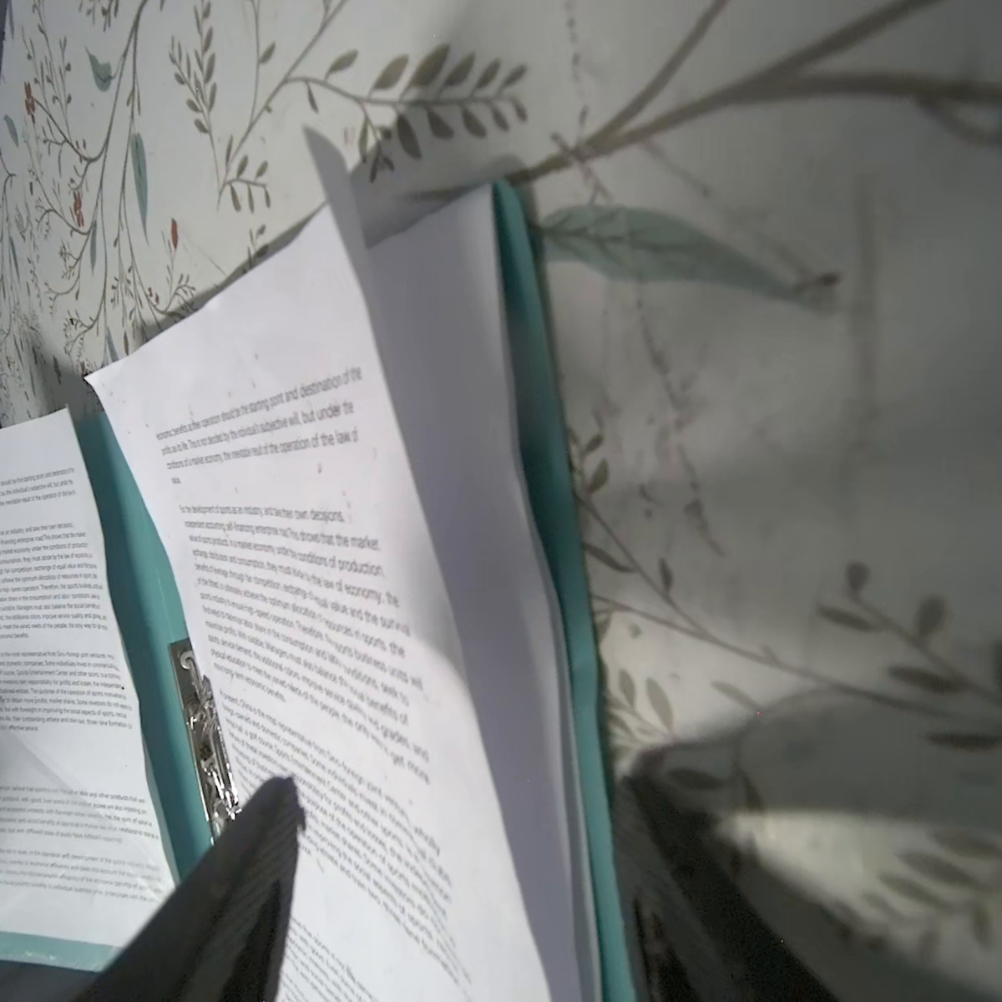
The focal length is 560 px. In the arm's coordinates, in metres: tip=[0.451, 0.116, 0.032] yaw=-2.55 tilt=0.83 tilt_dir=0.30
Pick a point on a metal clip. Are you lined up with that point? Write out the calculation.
Metal clip: at (200, 718)
Going straight down, the gripper lands at: (519, 757)
Error right in the image: about -0.181 m
Error up in the image: about -0.084 m (as if seen from straight overhead; perspective puts the point's pixel above the landing spot)
Image right, in the arm's axes = (cos(yaw), sin(yaw)) = (cos(-2.55), sin(-2.55)) = (-0.830, -0.558)
Image up, in the arm's axes = (-sin(yaw), cos(yaw)) = (0.558, -0.830)
Move = error right * image right + error up * image up = -0.181 * (-0.830, -0.558) + (-0.084) * (0.558, -0.830) = (0.103, 0.171) m
Goal = tip + move = (0.451, 0.116) + (0.103, 0.171) = (0.554, 0.287) m
Length of the move = sqrt(0.103^2 + 0.171^2) = 0.200 m
Lined up (within 0.02 m)? 0.200 >= 0.02, so no
